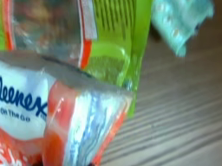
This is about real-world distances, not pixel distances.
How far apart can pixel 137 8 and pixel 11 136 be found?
0.227 m

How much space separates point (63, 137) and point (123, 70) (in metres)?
0.214

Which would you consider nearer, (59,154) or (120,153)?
(59,154)

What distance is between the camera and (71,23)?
0.261m

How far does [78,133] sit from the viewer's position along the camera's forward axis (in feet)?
0.257

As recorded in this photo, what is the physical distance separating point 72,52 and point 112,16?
55 millimetres

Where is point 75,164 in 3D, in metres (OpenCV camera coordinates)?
(-0.010, 0.023, 0.079)

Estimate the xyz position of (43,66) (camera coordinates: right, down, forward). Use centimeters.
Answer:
(-2.3, -0.6, 9.1)

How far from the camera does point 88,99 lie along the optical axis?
78 millimetres

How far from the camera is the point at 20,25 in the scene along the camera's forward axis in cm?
25.0

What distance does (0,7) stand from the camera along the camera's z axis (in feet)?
0.810

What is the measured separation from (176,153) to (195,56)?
0.444 feet

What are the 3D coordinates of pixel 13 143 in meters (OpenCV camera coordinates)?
(-0.033, 0.020, 0.091)

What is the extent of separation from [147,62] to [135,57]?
0.246ft

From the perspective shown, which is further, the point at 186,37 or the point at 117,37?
the point at 186,37

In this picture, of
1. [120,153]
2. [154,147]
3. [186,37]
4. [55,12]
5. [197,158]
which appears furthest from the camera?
[197,158]

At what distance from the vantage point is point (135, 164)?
382 mm

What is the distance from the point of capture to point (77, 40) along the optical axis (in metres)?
0.261

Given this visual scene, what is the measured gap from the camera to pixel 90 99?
0.078 metres

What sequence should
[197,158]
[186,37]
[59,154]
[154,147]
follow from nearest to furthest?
1. [59,154]
2. [186,37]
3. [154,147]
4. [197,158]

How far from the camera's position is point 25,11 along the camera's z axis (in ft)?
0.823

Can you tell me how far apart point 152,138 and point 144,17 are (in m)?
0.171
